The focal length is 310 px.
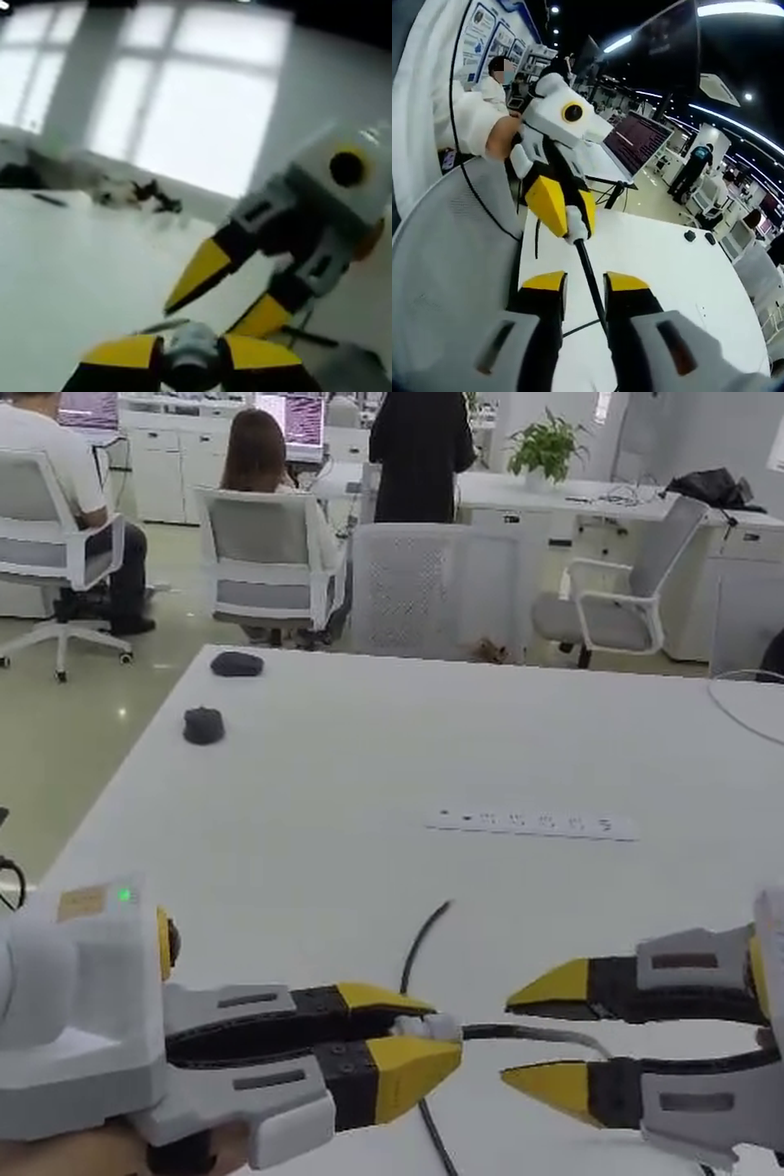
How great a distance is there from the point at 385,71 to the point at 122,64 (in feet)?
7.597

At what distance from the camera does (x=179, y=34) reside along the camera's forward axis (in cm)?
253.0

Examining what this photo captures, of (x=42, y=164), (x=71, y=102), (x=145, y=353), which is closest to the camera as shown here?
(x=145, y=353)

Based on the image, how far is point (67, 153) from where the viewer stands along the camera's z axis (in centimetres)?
279.8

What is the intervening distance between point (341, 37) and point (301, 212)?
2603 mm

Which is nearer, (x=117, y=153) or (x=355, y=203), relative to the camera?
(x=355, y=203)

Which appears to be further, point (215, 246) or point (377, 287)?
point (377, 287)

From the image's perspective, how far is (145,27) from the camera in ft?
8.562

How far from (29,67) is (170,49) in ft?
5.549

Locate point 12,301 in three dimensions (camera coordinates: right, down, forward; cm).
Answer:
(-35.0, 20.3, 49.8)

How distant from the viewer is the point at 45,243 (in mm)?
841

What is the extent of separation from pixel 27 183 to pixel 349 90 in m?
2.351

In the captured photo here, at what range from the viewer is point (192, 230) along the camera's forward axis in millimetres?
1711

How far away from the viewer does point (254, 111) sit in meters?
2.373

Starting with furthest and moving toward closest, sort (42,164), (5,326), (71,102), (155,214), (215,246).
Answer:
1. (71,102)
2. (42,164)
3. (155,214)
4. (5,326)
5. (215,246)

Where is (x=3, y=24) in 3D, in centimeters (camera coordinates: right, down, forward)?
(-253.1, -228.0, 308.3)

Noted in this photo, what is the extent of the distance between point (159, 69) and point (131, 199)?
1.382 meters

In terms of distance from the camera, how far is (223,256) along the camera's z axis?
0.582ft

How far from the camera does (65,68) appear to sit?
2823 millimetres

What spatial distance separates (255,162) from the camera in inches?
93.18

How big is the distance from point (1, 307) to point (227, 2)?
2827mm

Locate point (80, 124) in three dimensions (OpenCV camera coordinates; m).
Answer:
(-1.099, -0.682, 2.770)

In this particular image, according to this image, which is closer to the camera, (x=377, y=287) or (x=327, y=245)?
(x=327, y=245)
